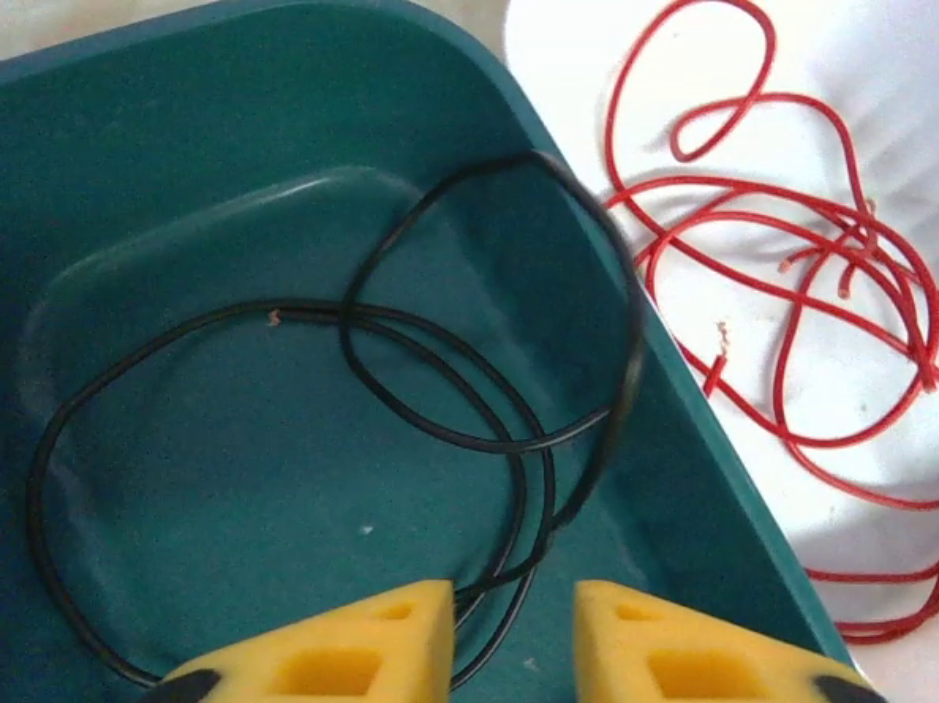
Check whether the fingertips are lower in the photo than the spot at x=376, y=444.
yes
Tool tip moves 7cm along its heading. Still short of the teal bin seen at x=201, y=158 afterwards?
yes
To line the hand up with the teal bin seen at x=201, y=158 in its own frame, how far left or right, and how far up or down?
left: 9.0cm, up: 4.2cm
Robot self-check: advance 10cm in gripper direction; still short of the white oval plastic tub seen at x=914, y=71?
yes
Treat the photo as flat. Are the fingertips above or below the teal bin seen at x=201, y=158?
below
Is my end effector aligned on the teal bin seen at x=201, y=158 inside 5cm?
no
